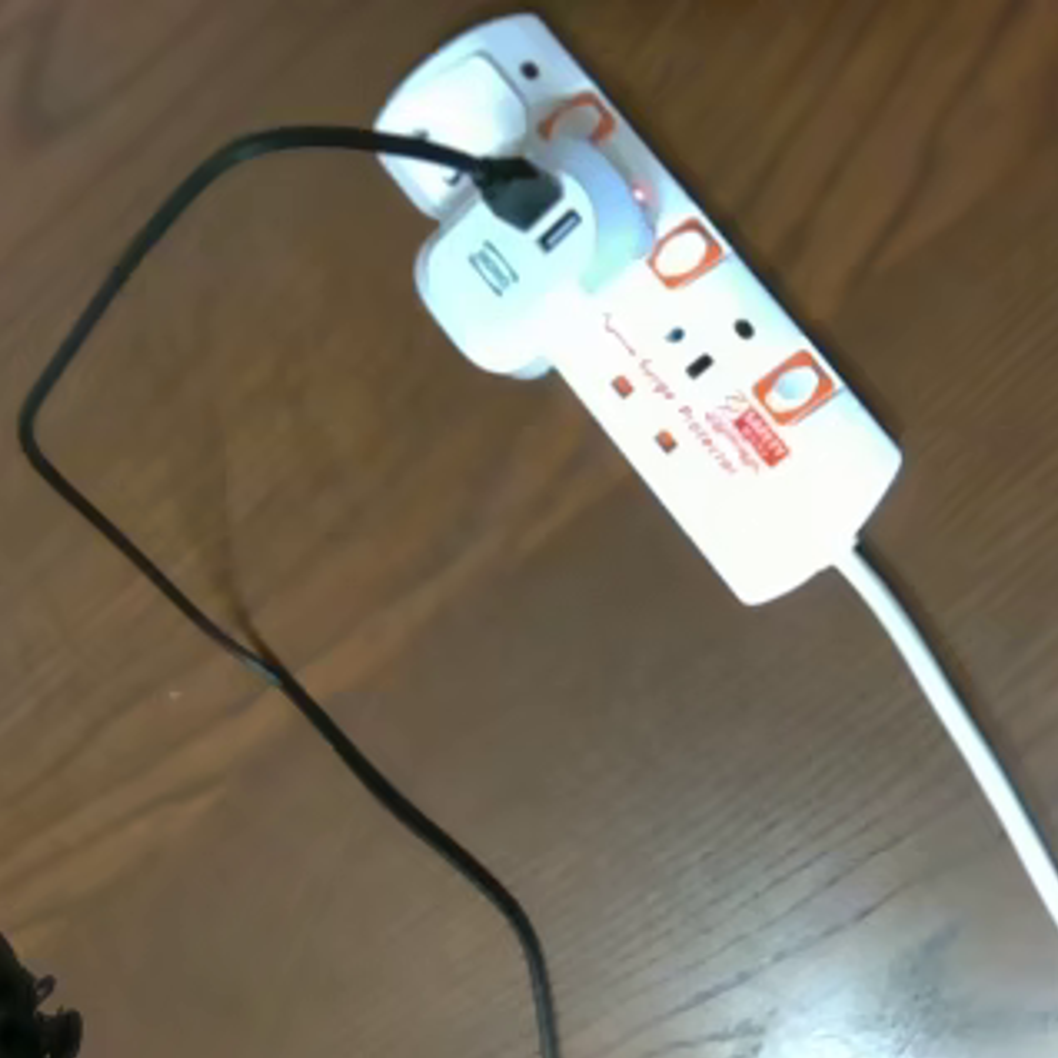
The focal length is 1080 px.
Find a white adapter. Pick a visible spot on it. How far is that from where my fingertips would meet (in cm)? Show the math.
Where the fingertips would meet: pixel (533, 990), depth: about 9.5 cm
White adapter: pixel (617, 297), depth: about 33.3 cm
Ahead = object depth - fingertip depth = 33.3 - 9.5 = 23.8 cm
Right of the fingertips: about 2.5 cm
Down from the fingertips: about -12.6 cm
Total distance = sqrt(ahead^2 + right^2 + down^2) = sqrt(23.8^2 + 2.5^2 + (-12.6)^2) = 27.0 cm
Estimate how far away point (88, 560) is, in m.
0.43
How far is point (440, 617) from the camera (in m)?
0.39
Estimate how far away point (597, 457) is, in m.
0.36
